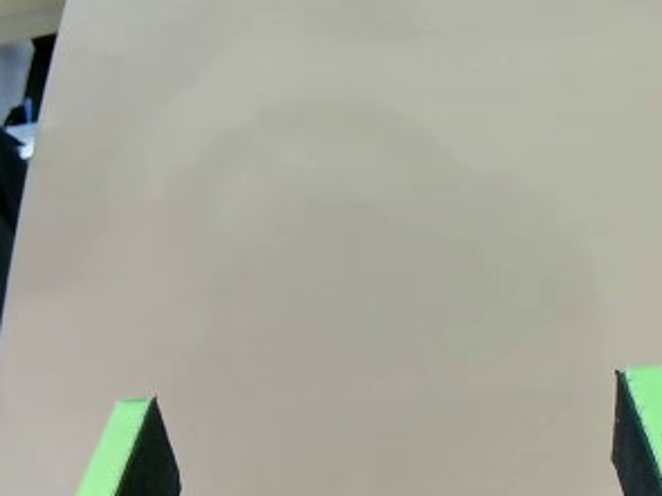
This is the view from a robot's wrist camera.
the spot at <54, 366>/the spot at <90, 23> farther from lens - the spot at <90, 23>
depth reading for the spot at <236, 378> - 48.8 cm
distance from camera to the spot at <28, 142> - 153.7 cm
